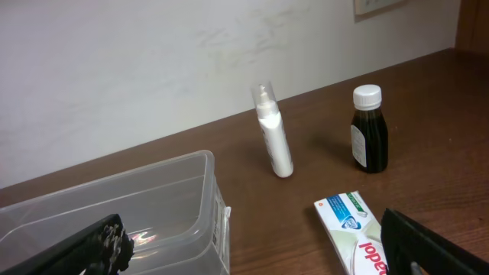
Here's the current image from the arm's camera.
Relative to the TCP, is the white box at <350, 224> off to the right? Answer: Yes.
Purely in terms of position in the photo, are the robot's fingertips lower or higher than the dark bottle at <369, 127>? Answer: Lower.
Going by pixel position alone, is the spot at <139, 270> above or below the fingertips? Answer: Below.
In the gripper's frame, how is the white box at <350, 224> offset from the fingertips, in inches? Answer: 4 inches to the right; 4 inches down; 4 inches forward.
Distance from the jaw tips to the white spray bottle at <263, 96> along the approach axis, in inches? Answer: 10 inches.
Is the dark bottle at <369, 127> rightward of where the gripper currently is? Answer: Yes.
